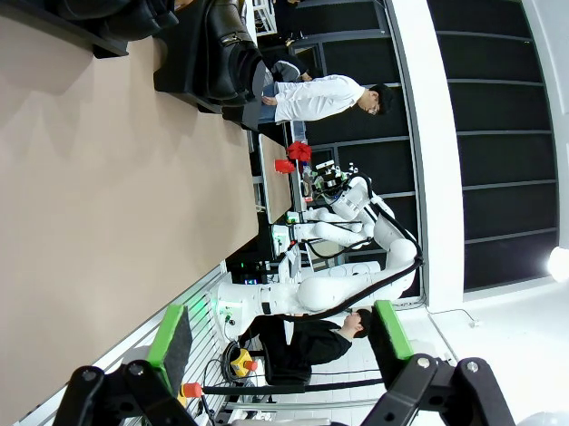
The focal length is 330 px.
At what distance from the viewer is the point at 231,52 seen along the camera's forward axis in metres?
0.581

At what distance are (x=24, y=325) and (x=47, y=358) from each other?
0.149ft

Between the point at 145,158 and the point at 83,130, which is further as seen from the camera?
the point at 145,158

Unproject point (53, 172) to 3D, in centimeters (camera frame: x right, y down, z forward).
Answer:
(-25.6, -4.6, 30.0)

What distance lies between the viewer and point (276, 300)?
41.72 inches

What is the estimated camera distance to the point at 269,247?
6.922 ft

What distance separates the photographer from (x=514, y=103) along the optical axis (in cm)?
353.3

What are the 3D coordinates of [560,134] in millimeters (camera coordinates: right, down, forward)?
(3772, -1094, 3270)

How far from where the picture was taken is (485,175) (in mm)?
3781

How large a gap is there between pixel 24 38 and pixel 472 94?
4591 mm

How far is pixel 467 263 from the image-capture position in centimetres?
398.9

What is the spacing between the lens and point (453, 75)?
12.019 feet

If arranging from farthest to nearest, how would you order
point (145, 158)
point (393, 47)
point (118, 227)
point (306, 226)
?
point (393, 47)
point (306, 226)
point (145, 158)
point (118, 227)

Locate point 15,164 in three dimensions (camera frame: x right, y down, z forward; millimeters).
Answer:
(-264, -49, 244)

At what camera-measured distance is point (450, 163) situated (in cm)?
381.7

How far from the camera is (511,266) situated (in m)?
3.862

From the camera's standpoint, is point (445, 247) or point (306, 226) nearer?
point (306, 226)

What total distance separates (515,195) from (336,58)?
3107mm

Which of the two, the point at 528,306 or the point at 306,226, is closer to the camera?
the point at 306,226

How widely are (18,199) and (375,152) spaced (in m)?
4.365

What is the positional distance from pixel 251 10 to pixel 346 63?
290.1 cm

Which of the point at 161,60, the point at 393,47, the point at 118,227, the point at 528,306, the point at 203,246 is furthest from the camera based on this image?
the point at 393,47

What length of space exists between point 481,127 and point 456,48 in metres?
1.109
